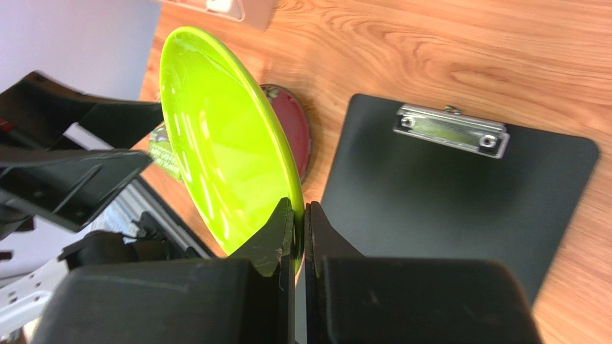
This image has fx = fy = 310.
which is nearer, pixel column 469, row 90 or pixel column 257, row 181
Pixel column 257, row 181 is nearer.
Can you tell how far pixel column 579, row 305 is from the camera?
Its depth is about 23 centimeters.
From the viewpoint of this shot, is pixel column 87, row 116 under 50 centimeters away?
yes
